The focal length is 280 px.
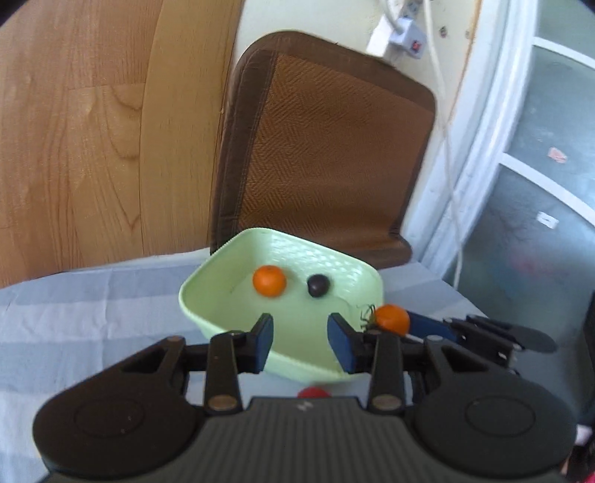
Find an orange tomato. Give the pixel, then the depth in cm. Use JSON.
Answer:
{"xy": [269, 281], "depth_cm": 29.5}

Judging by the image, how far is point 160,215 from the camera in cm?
30.2

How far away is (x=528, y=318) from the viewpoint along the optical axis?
0.385 meters

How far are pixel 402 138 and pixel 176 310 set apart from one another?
0.410 meters

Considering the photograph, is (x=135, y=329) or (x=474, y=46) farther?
(x=474, y=46)

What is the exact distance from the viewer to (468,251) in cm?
49.8

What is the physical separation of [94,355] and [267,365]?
6.43 inches

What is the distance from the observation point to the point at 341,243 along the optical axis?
0.458 metres

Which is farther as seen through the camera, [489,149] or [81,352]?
[489,149]

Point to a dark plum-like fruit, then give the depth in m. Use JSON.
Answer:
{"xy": [318, 285], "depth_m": 0.315}

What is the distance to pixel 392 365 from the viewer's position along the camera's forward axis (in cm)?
7.7

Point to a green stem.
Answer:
[370,319]

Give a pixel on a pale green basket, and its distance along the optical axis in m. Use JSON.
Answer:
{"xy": [193, 297], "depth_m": 0.235}

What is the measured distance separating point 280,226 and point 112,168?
23.8 cm

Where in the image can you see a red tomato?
(314,392)

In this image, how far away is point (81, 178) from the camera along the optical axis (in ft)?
0.729

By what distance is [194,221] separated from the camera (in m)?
0.333

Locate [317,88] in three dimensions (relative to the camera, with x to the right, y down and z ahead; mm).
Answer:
(15, -193, 280)

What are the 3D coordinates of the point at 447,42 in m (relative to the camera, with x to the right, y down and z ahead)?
(0.261, -0.387, 0.342)

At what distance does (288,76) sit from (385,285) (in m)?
0.309

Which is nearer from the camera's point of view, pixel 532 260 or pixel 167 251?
pixel 167 251

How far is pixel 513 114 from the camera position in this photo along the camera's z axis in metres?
0.348
